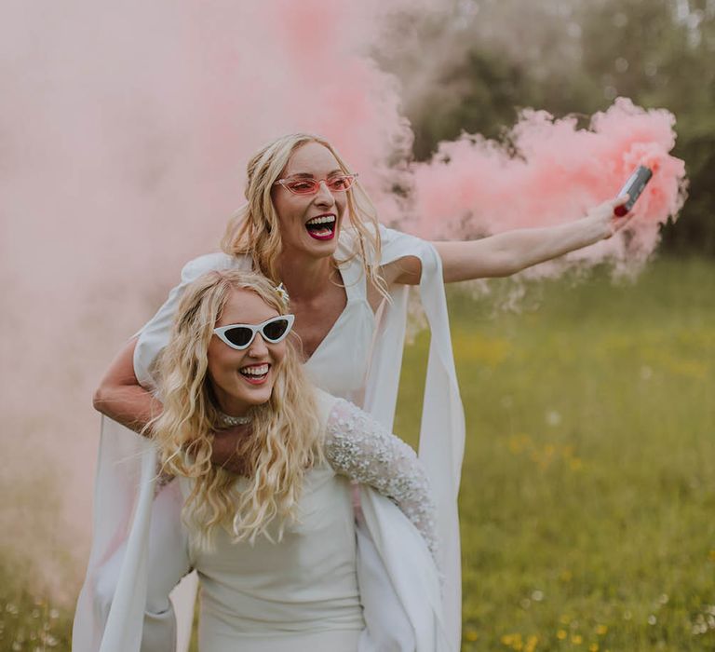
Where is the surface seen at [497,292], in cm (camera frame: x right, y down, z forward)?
(63, -15, 491)

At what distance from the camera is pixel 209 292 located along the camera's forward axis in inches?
117

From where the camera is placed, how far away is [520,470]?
757 centimetres

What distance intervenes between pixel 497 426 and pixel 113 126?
500 centimetres

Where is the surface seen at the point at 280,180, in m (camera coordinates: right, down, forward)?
(-0.23, -0.43, 3.21)

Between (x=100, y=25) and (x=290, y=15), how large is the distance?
76cm

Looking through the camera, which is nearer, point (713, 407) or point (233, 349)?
point (233, 349)

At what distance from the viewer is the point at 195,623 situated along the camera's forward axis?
213 inches

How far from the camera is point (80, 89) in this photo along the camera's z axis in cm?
443

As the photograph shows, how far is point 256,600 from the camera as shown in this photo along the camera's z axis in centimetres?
308

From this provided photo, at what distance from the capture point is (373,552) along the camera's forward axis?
124 inches

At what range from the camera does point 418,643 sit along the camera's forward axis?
2975 mm

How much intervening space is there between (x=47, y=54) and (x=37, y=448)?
65.3 inches

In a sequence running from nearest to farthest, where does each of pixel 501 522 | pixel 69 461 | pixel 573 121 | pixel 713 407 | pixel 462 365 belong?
pixel 573 121, pixel 69 461, pixel 501 522, pixel 713 407, pixel 462 365

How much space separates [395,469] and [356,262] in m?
0.70

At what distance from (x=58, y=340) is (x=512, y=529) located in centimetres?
313

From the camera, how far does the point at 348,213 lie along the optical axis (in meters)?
3.37

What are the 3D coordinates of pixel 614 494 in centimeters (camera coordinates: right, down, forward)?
(166, 109, 706)

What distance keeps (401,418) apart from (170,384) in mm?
5890

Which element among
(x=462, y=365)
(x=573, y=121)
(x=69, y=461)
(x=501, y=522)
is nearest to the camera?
(x=573, y=121)

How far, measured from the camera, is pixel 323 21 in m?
4.41

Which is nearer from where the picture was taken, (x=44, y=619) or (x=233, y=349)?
(x=233, y=349)

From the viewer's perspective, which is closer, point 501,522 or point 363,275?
point 363,275
